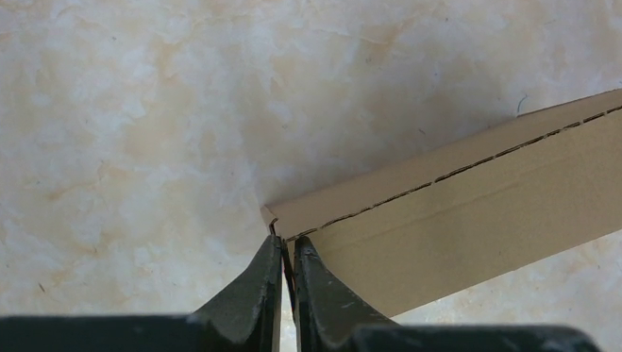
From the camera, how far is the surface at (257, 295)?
8.8cm.
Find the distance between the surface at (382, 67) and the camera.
39.0cm.
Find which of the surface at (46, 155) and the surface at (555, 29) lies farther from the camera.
The surface at (555, 29).
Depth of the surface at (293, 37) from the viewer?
38.0cm.
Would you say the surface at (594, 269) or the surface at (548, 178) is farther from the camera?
The surface at (594, 269).
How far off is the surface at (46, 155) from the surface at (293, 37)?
24.4cm.
